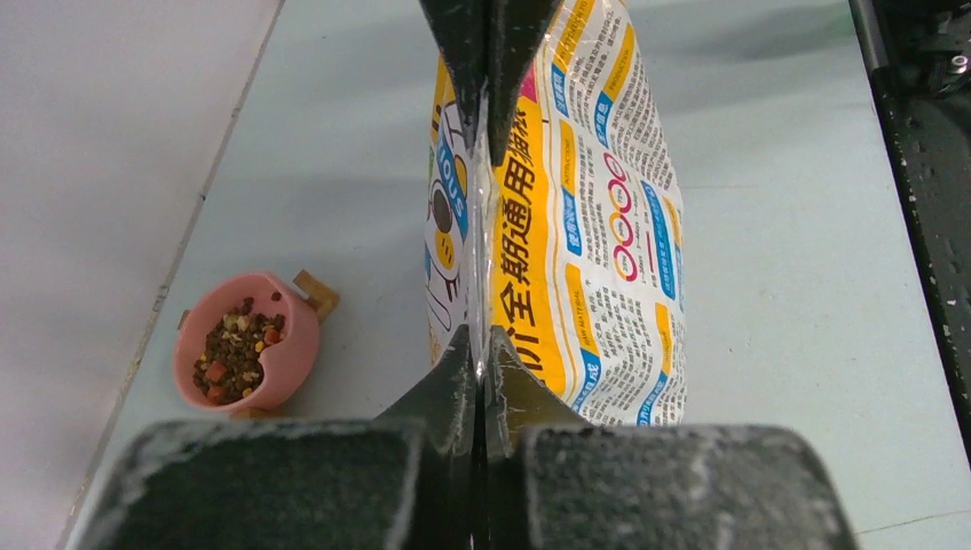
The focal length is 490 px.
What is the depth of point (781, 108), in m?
0.434
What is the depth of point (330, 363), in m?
0.457
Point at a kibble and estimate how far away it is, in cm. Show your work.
Position in the image: (227, 377)
Endpoints: (212, 403), (257, 313)
Size in the image = sqrt((257 - 212)^2 + (403 - 313)^2) = 101 px
Real size ≈ 8.6 cm
Distance = focal length * real size / size in the image = 490 * 8.6 / 101 = 41.7 cm
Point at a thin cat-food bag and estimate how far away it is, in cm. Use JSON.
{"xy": [584, 243], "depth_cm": 21.4}
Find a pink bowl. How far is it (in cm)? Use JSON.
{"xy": [287, 358], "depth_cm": 41.3}
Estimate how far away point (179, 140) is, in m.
0.608
